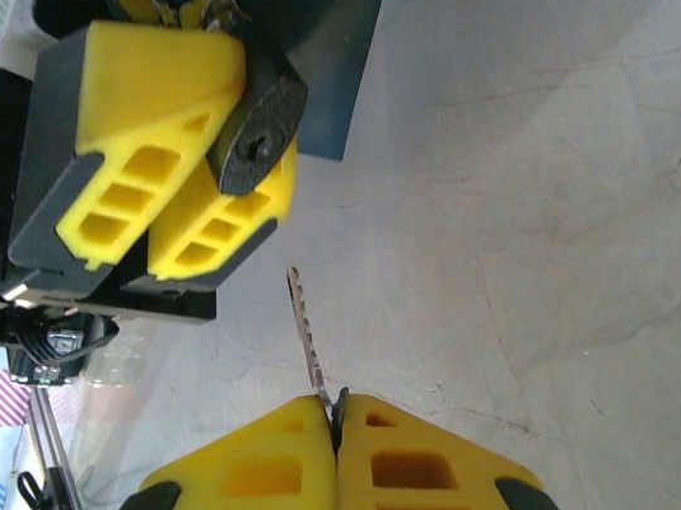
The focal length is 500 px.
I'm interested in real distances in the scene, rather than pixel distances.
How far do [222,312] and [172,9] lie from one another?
0.219 meters

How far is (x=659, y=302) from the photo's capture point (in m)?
0.134

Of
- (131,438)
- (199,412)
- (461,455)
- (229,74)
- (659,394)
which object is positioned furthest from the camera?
(131,438)

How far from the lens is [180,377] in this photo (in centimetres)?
34.9

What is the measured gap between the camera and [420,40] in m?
0.218

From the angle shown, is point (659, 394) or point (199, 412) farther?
point (199, 412)

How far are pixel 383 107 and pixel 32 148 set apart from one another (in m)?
0.154

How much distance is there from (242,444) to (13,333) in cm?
14.5

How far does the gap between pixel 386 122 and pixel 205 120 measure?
0.134 m

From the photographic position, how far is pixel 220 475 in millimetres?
67

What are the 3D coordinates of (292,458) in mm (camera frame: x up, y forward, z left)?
(-29, 72, 7)

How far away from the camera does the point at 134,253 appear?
140 mm

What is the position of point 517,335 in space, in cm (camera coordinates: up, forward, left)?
(-2.6, 16.4, -5.7)

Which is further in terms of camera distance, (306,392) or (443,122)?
(306,392)

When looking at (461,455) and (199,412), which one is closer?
(461,455)

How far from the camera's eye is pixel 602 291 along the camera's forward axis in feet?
0.478

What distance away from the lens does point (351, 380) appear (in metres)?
0.219

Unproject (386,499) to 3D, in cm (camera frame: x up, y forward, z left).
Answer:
(-2.9, 6.1, -0.5)

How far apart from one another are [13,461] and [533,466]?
2.715 feet

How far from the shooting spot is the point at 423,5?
8.67 inches

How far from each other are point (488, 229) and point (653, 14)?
0.080 metres

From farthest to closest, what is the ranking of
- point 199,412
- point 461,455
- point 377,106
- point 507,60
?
1. point 199,412
2. point 377,106
3. point 507,60
4. point 461,455

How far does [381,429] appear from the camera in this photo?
0.077m
